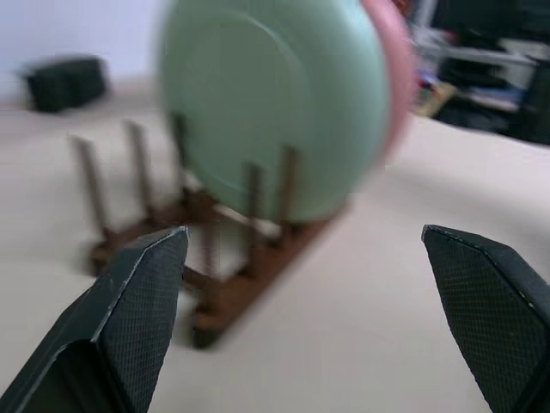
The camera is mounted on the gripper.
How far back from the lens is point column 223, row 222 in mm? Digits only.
301
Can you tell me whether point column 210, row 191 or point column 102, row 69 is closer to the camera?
point column 210, row 191
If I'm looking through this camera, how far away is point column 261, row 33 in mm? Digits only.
190
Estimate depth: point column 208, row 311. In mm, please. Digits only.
189
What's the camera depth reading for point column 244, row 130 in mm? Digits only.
228
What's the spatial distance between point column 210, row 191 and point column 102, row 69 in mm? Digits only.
412
